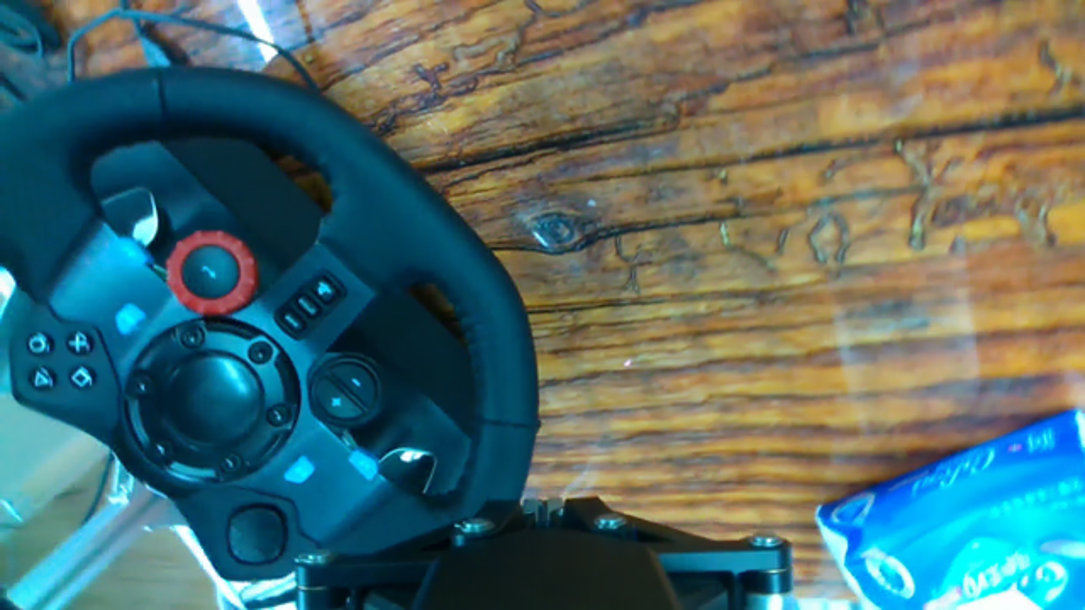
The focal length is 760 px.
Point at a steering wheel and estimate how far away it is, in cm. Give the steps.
Position in the image: (187, 365)
Opposite edges: (12, 341), (519, 297)
Size in pixels = sqrt((519 - 12)^2 + (341 - 297)^2) = 509 px
Real size ≈ 20.9 cm
Distance from the camera = focal length * real size / size in pixels = 760 * 20.9 / 509 = 31.2 cm
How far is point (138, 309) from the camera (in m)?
0.324
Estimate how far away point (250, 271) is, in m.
0.326
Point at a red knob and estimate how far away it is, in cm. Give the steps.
Position in the image: (212, 270)
Opposite edges: (168, 279), (257, 267)
Size in pixels = sqrt((257 - 168)^2 + (279 - 267)^2) = 90 px
Real size ≈ 3.6 cm
Distance from the camera = focal length * real size / size in pixels = 760 * 3.6 / 90 = 30.4 cm
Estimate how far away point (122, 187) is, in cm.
38.9
